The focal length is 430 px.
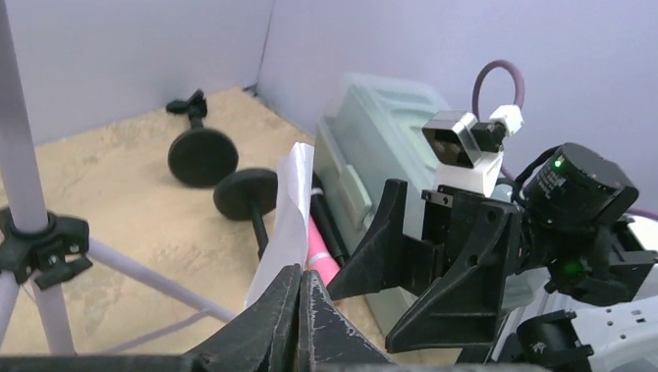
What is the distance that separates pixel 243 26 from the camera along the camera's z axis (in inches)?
35.72

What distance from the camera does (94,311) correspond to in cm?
49.7

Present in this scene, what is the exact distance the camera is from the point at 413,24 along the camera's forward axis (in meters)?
0.776

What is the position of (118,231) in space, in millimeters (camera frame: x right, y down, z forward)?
(-300, 64, 593)

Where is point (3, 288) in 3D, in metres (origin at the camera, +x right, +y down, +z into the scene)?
(-0.214, 0.067, 0.269)

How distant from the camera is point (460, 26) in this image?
2.398 ft

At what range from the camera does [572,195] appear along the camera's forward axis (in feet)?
1.075

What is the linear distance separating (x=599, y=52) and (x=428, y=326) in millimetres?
555

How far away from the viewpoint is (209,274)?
23.16 inches

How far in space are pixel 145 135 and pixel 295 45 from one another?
38.4 centimetres

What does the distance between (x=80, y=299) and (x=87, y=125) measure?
351 mm

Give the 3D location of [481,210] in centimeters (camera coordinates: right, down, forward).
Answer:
(10.6, 1.7, 29.6)

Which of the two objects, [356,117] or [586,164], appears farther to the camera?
[356,117]

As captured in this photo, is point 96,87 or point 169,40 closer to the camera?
point 96,87

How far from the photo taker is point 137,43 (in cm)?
72.0

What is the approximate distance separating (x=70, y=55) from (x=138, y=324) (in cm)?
42.1

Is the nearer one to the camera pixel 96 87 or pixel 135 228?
pixel 135 228

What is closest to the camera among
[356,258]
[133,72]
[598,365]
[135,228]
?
[356,258]

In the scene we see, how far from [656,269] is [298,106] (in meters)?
0.773

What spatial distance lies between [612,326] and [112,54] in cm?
80.6

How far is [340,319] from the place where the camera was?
0.094 m

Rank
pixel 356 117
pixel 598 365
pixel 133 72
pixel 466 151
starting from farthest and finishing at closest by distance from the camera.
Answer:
1. pixel 133 72
2. pixel 356 117
3. pixel 598 365
4. pixel 466 151

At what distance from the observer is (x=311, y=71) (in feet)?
3.113
